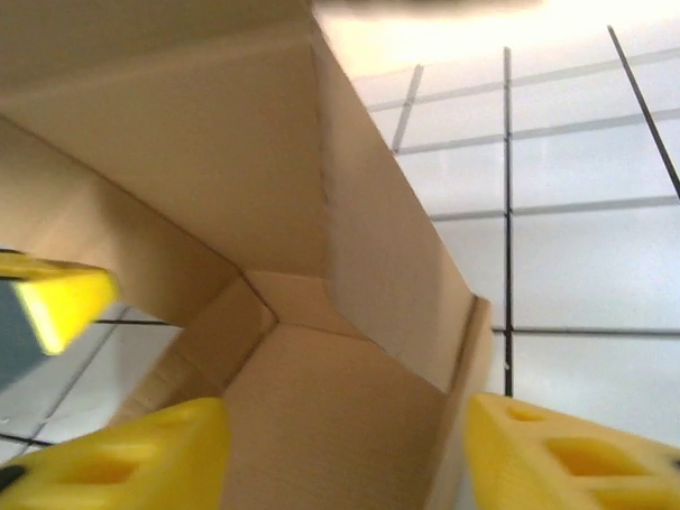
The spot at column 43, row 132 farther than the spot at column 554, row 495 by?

10.8 centimetres

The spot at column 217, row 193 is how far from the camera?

17.4 centimetres

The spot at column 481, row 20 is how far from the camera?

49.4 centimetres

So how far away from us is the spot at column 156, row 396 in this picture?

22.6 centimetres

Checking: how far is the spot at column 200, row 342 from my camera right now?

24.9 centimetres

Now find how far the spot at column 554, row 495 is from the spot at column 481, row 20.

54.2 centimetres

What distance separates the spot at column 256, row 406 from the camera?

25.4 centimetres

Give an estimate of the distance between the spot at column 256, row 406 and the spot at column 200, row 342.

4.9 centimetres

